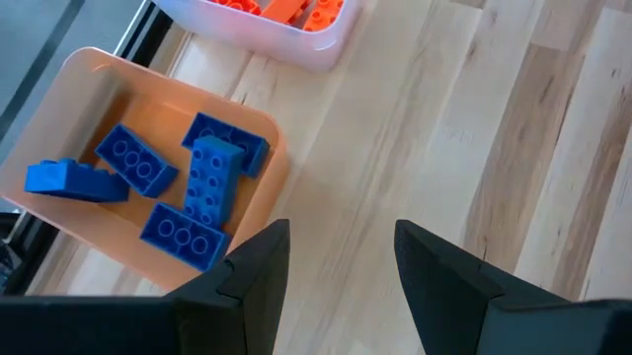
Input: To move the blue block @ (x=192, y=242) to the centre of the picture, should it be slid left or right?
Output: Right.
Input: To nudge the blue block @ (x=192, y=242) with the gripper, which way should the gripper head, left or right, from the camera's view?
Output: Left.
